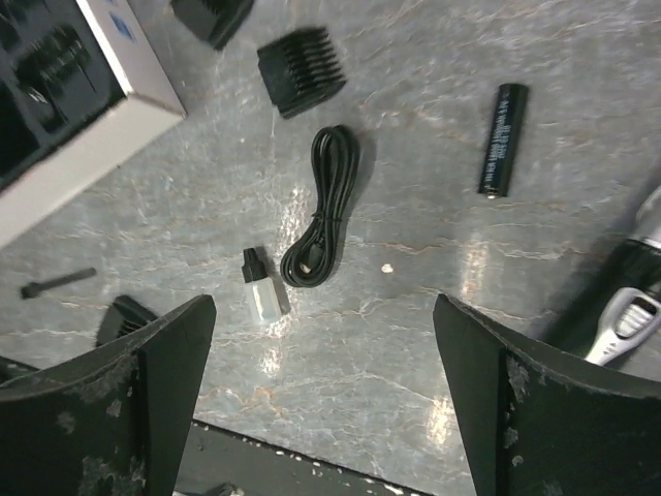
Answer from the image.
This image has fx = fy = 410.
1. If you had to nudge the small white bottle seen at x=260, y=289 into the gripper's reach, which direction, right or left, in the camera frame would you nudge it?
right
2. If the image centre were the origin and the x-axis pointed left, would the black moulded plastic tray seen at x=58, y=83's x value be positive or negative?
positive
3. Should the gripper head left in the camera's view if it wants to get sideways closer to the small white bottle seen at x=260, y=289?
yes
